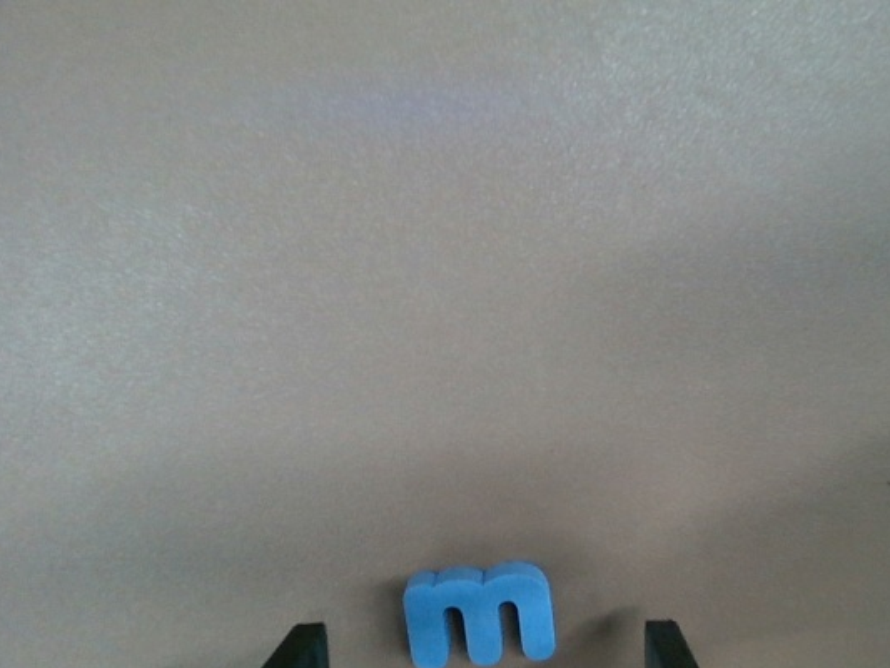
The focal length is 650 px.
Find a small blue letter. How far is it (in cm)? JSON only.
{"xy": [471, 592], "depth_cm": 16.0}
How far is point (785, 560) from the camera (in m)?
0.17
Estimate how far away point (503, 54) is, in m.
0.15
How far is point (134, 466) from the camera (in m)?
0.16
